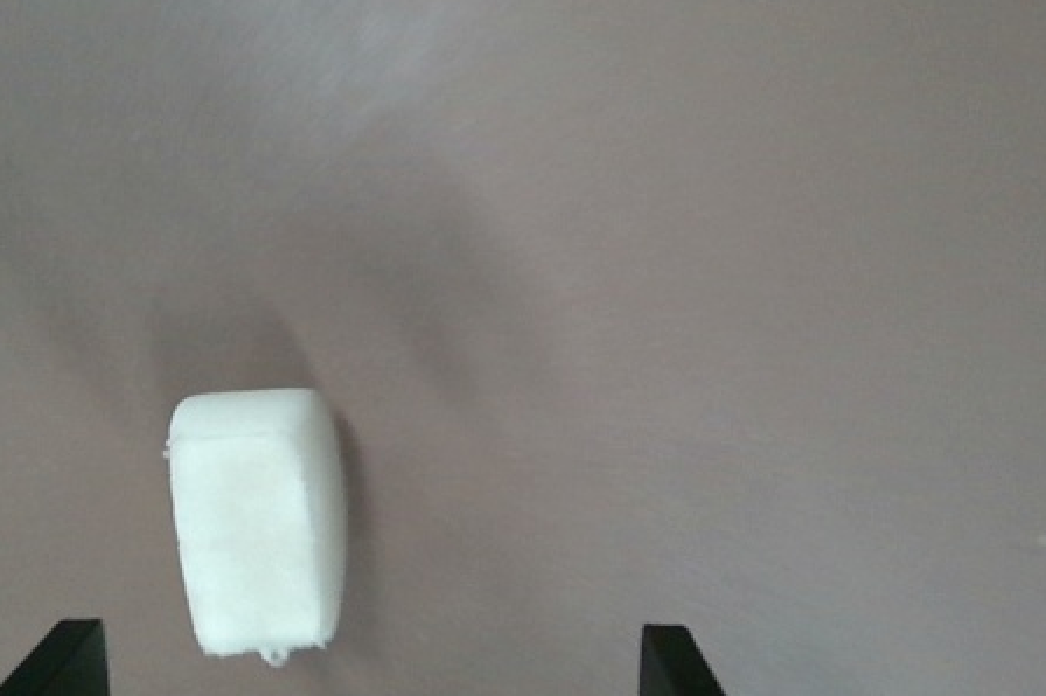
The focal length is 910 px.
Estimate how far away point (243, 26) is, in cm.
23.0
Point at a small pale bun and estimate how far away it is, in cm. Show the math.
Pixel: (262, 517)
Edge pixels: (244, 390), (281, 661)
Size in the image = sqrt((281 - 244)**2 + (661 - 390)**2) = 274 px
Physical size ~ 6.1 cm
Depth = focal length * physical size / size in the image = 910 * 6.1 / 274 = 20.3 cm
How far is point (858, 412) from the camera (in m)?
0.23
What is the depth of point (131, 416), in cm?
23.8
